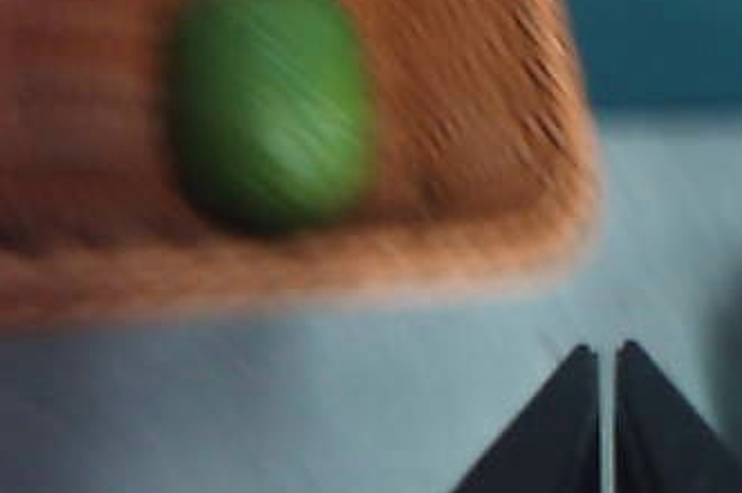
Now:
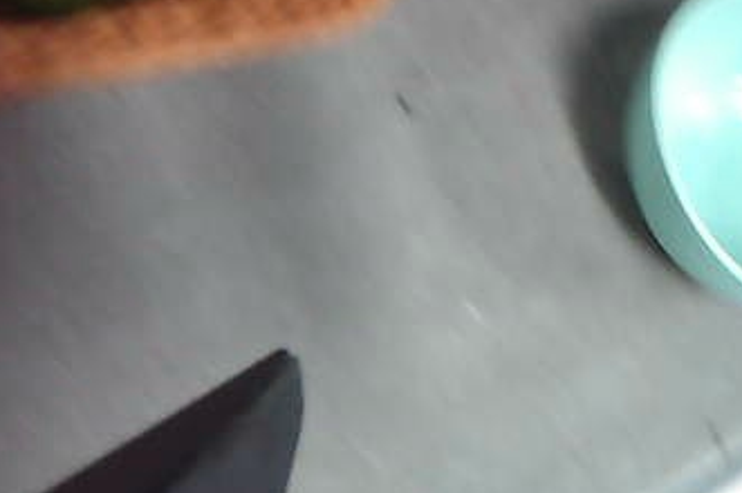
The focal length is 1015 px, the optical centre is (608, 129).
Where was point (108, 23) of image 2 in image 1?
[320, 246]
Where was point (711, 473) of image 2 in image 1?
out of view
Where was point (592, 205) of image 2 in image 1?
hidden
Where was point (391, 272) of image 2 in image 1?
out of view
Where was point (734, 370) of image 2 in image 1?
out of view
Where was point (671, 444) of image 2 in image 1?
out of view
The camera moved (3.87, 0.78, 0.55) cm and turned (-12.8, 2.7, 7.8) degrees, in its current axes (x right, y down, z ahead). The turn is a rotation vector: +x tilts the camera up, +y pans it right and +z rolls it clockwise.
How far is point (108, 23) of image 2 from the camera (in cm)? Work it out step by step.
Same point in image 1: (320, 246)
Lens distortion: small
Corrected for the turn = (320, 246) rotated by (12.8, -2.7, -7.8) degrees = (272, 61)
Disparity in x = 272 - 108 = 164 px
Pixels from centre = 272 - 608 = -336 px
Depth = (focal length × move right - pixels from centre × move ahead) / disparity = (1015 × 3.87 - (-336) × 0.55) / 164 = (3928.05 - (-184.8)) / 164 = 4112.85 / 164 = 25.1 cm
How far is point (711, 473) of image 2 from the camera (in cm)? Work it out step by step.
Same point in image 1: out of view, so can't triangulate
Estimated depth ≈ 35.6 cm
